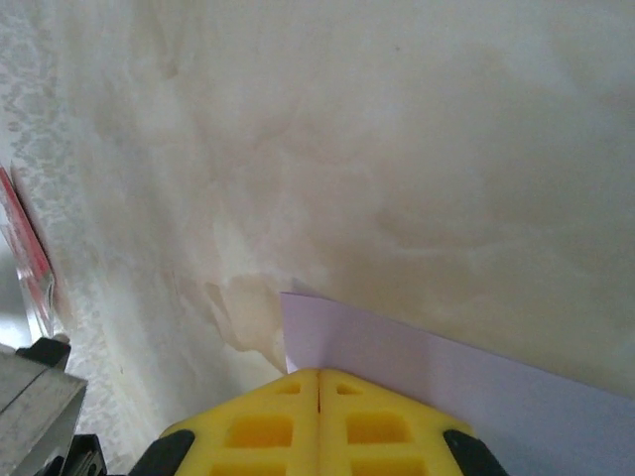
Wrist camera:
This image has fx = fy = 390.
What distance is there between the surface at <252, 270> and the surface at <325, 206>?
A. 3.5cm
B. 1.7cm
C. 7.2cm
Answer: A.
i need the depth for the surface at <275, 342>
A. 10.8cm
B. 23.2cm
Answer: A.
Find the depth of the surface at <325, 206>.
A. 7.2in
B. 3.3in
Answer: B.
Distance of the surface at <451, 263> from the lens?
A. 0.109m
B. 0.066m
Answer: B.
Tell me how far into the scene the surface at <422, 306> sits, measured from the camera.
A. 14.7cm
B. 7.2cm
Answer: B.
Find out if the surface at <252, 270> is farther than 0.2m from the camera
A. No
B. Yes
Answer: A.
